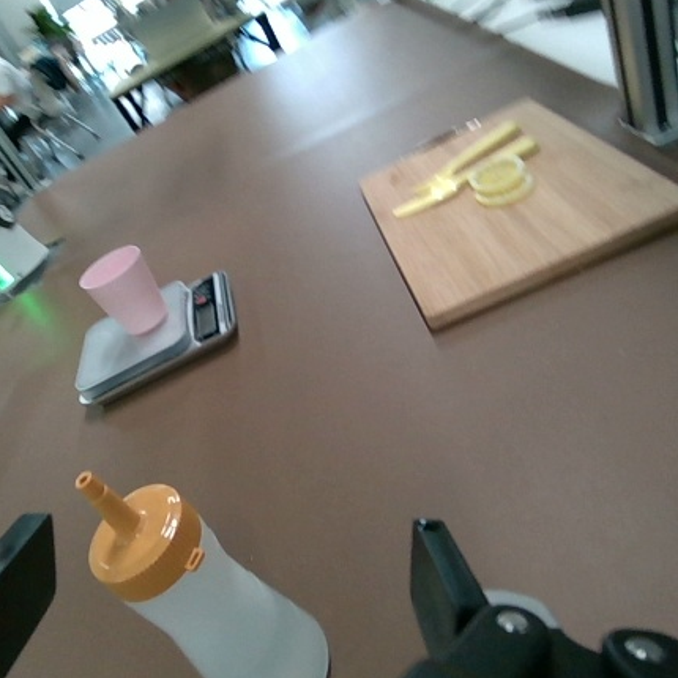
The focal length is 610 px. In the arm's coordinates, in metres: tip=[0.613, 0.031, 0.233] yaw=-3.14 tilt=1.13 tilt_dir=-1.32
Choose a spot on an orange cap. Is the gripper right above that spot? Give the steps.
Orange cap: at (145, 541)
Where the gripper would land: below the image
Gap right in the image ≈ -0.093 m
Gap up in the image ≈ 0.068 m
Image right, in the arm's axes = (cos(yaw), sin(yaw)) = (cos(-3.14), sin(-3.14)) = (-1.000, -0.002)
Image up, in the arm's axes = (-sin(yaw), cos(yaw)) = (0.002, -1.000)
Move = gap right * image right + gap up * image up = -0.093 * (-1.000, -0.002) + 0.068 * (0.002, -1.000) = (0.093, -0.068) m
Goal = tip + move = (0.613, 0.031) + (0.093, -0.068) = (0.706, -0.037) m
Distance to move = sqrt(0.093^2 + (-0.068)^2) = 0.115 m
Lined up (within 0.02 m)? 0.115 >= 0.02, so no
